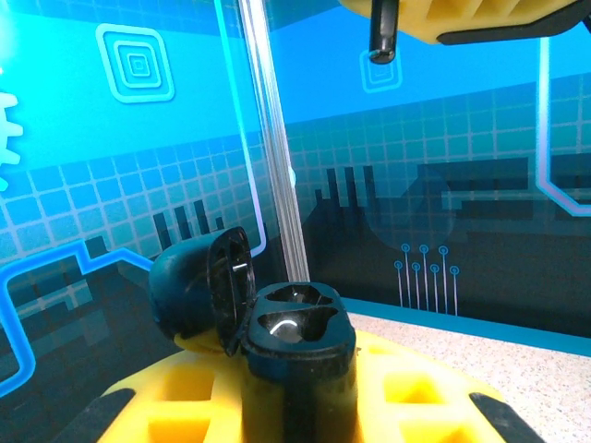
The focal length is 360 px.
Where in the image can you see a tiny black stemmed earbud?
(382, 33)

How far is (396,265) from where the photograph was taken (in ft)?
2.452

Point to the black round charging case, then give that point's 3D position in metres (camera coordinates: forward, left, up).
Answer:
[297,345], at (0.056, 0.000, -0.019)

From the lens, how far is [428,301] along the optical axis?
729mm

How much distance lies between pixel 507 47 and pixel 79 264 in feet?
2.292

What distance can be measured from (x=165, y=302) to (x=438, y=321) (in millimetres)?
719

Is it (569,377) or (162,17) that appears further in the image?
(162,17)

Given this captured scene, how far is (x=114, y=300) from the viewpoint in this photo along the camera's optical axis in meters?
0.549

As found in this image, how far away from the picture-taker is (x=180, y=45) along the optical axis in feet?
2.081

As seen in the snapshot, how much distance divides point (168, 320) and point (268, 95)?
0.765 metres

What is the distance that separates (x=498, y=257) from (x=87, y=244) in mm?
666

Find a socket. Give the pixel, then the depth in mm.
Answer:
(294, 324), 72 mm

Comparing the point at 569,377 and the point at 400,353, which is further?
the point at 569,377

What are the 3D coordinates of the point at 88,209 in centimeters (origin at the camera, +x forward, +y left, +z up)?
(51.8, 30.1, 1.7)

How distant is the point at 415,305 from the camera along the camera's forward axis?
75.0 centimetres

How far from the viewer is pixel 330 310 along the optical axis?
0.248 feet

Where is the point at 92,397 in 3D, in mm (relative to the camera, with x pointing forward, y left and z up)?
(523, 298, -259)

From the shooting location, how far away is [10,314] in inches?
17.52

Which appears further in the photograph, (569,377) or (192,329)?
(569,377)

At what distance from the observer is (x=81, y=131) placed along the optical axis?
0.509m
